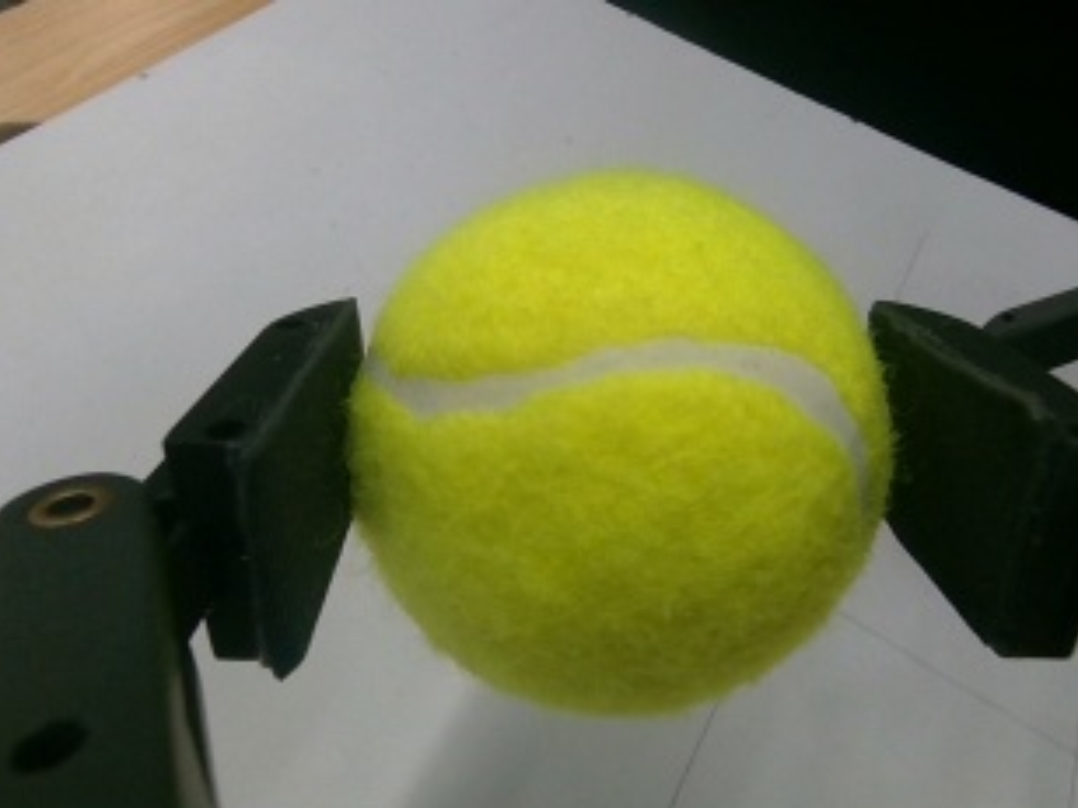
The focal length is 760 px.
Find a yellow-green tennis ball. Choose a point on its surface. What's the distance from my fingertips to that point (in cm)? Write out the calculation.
Where the fingertips would meet: at (596, 386), depth ≈ 10.8 cm
Yellow-green tennis ball: at (621, 445), depth ≈ 7.9 cm
Ahead = object depth - fingertip depth = 7.9 - 10.8 = -2.9 cm
Right of the fingertips ≈ 0.1 cm
Down from the fingertips ≈ 0.7 cm
Straight-line distance = sqrt(ahead^2 + right^2 + down^2) = sqrt((-2.9)^2 + 0.1^2 + 0.7^2) = 3.0 cm
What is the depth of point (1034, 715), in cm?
21.2
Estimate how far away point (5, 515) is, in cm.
7.1
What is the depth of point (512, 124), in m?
0.325
